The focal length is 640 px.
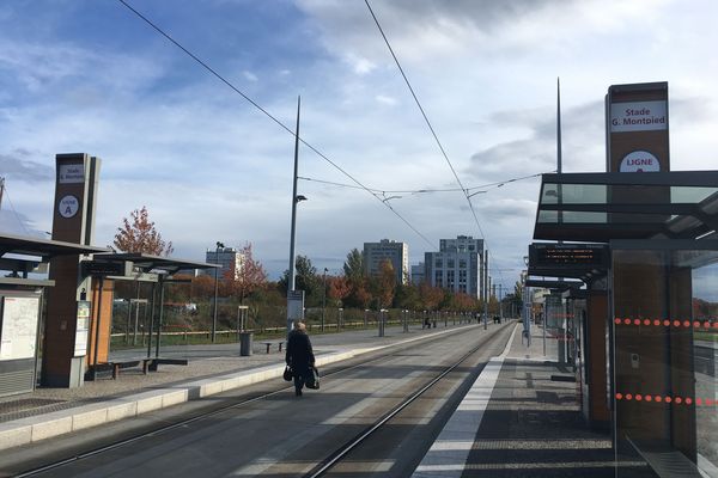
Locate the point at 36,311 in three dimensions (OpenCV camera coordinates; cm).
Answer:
(-592, 133, 1166)

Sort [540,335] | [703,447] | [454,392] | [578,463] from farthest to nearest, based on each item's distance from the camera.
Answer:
[540,335] → [454,392] → [578,463] → [703,447]

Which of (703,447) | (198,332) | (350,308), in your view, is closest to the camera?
(703,447)

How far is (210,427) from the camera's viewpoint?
9.96 meters

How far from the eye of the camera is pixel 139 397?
1167 centimetres

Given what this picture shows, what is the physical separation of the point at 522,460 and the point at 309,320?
151 ft

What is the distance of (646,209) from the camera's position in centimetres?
594

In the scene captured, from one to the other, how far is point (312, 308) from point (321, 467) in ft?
163

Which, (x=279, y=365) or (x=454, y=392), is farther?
(x=279, y=365)

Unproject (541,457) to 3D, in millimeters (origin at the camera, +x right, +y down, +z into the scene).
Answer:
(2258, 2702, 7859)

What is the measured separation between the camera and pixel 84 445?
338 inches

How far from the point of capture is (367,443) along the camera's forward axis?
9.04m

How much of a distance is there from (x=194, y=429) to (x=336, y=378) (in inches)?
317

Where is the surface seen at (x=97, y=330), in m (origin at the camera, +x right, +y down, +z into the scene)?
(-6.33, 2.22, 15.38)

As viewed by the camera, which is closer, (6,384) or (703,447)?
(703,447)

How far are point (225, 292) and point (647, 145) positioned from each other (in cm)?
3753

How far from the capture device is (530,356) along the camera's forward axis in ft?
85.2

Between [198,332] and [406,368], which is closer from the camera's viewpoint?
[406,368]

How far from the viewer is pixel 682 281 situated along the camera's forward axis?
6.39 metres

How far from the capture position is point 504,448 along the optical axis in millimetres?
8344

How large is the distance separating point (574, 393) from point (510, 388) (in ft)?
4.84

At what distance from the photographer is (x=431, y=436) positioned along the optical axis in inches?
380

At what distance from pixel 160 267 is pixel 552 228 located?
1215cm
